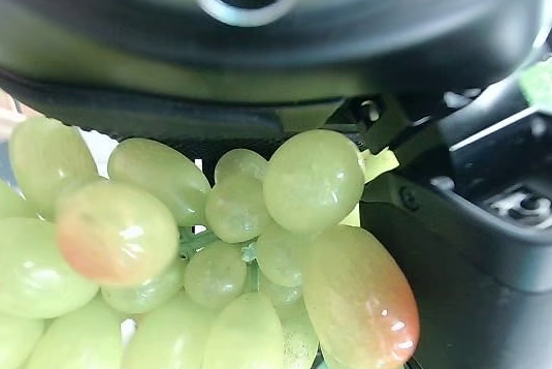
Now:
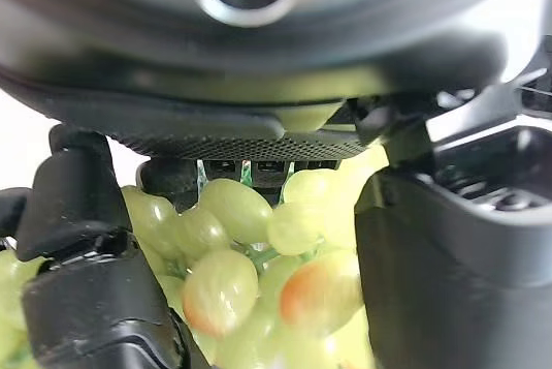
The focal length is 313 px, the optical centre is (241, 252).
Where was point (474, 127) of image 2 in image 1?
moved
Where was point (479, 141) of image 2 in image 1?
moved
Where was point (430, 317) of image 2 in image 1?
on the gripper
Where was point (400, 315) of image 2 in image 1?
on the gripper
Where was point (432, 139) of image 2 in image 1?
moved
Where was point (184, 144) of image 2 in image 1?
on the gripper
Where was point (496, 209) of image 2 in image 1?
on the gripper
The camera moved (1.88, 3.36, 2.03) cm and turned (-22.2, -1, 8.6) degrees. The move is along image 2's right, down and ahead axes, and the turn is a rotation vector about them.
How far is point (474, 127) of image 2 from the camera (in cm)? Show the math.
In image 1: it moved, so can't triangulate
Depth by eye ~ 4.9 cm
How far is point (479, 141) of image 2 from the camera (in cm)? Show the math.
In image 1: it moved, so can't triangulate
Depth by eye ~ 4.9 cm
